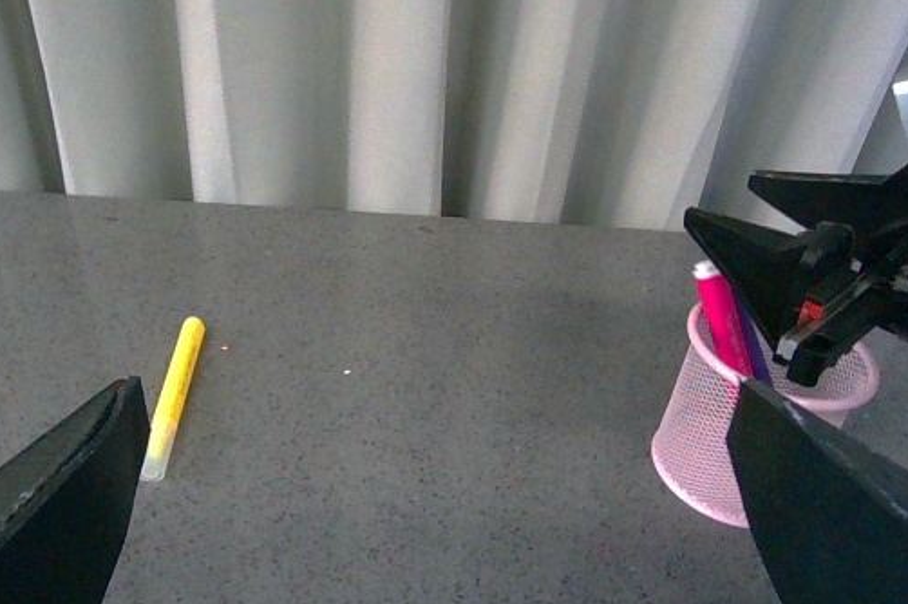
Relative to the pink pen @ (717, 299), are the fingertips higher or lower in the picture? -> Lower.
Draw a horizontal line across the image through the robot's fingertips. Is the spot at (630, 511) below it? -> Yep.
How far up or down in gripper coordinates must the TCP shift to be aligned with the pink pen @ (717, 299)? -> Down: 12.1 centimetres.
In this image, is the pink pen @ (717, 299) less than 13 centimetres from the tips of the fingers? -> Nope.
